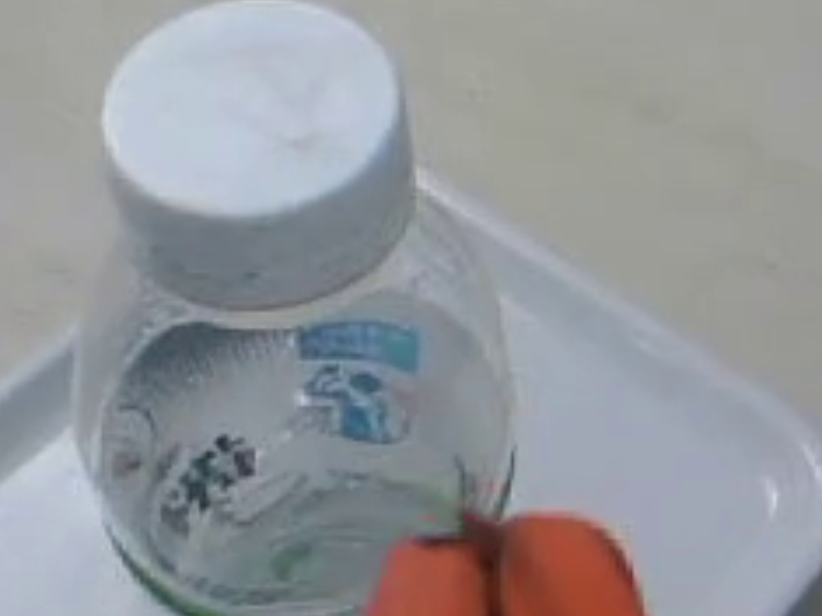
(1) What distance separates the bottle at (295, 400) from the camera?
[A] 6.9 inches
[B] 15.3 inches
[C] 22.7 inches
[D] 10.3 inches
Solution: [D] 10.3 inches
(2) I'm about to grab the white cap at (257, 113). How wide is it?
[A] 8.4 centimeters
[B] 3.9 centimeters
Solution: [B] 3.9 centimeters
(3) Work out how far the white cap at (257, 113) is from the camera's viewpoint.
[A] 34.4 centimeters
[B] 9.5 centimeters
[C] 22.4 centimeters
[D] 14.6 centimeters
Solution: [C] 22.4 centimeters
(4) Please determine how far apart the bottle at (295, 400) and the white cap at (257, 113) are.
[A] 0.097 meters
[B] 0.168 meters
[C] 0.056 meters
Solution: [C] 0.056 meters
